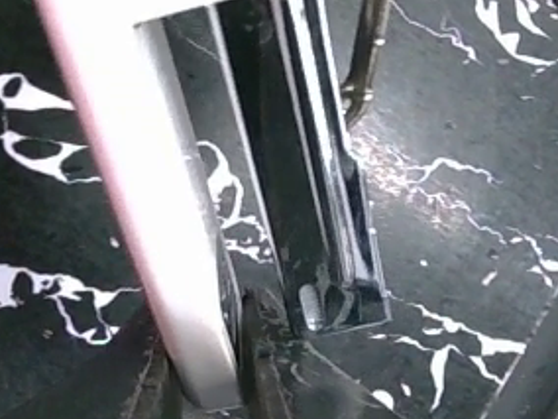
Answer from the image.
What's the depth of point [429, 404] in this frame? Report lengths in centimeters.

27.7cm

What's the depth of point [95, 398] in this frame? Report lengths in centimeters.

8.9cm

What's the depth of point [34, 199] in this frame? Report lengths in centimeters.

23.3cm

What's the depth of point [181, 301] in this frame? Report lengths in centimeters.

9.9cm

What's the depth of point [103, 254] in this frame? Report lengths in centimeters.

24.1cm

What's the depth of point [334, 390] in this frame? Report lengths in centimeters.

9.5cm

